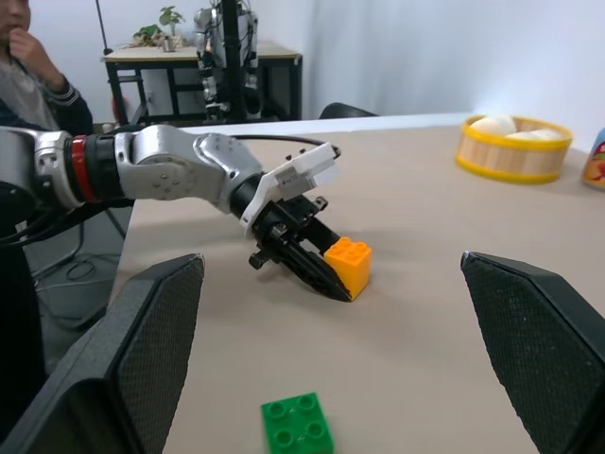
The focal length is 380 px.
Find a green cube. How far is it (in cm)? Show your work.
Position in the image: (297, 426)
Opposite edges: (265, 436), (326, 422)
Apparent size = √((326 - 265)² + (436 - 422)²) = 63 px
Physical size ≈ 3.1 cm
Distance = focal length · physical size / apparent size = 380 · 3.1 / 63 = 18.7 cm
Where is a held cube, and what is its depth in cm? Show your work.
Position in the image: (347, 265)
Opposite edges: (338, 240), (367, 283)
Apparent size = √((367 - 338)² + (283 - 240)²) = 52 px
Physical size ≈ 4.5 cm
Distance = focal length · physical size / apparent size = 380 · 4.5 / 52 = 32.9 cm
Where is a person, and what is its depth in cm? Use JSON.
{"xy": [24, 56], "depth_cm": 104.1}
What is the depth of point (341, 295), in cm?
31.1
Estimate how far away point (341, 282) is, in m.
0.312
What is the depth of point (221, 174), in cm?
33.1
